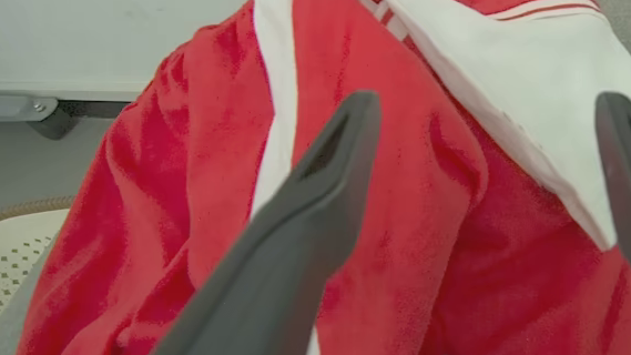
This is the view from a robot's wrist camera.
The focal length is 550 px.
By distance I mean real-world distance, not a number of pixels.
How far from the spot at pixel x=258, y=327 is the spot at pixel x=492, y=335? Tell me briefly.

Somewhere around 9.1 cm.

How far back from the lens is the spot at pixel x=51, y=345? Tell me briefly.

Looks like 19.2 cm.

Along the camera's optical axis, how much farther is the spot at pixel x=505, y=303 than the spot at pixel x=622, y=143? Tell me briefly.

About 6.5 cm.

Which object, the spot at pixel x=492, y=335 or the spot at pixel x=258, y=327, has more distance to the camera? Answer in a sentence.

That's the spot at pixel x=492, y=335.

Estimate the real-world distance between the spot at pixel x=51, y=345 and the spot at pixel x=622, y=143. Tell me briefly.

Roughly 17.6 cm in a straight line.

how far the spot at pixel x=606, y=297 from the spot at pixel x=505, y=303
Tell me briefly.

Roughly 2.7 cm.

